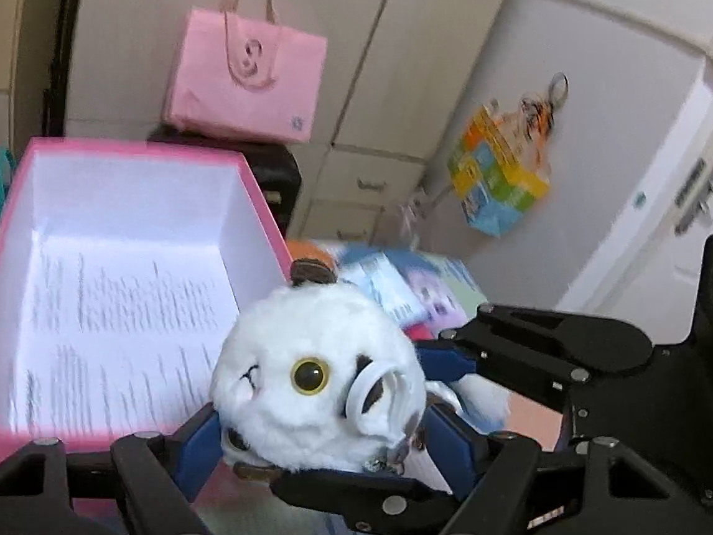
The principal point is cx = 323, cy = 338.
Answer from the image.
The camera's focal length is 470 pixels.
**Camera-frame coordinates of the round white plush toy (x right, y up, z backward), in millimeters?**
(-1, -23, -133)

